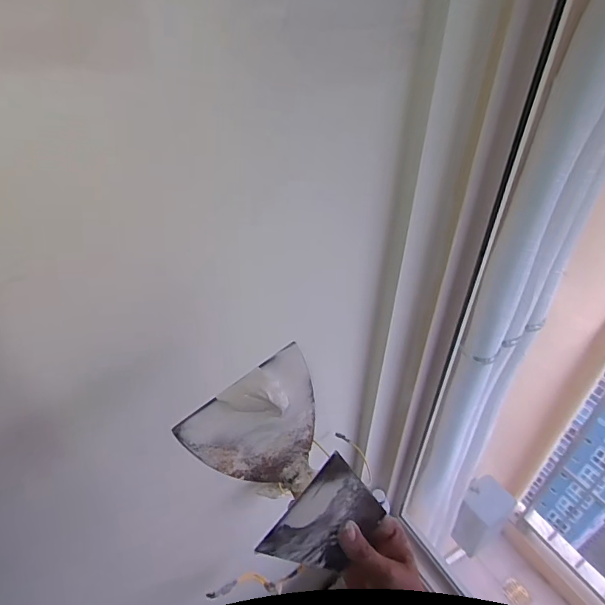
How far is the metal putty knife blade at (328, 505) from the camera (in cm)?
41.7
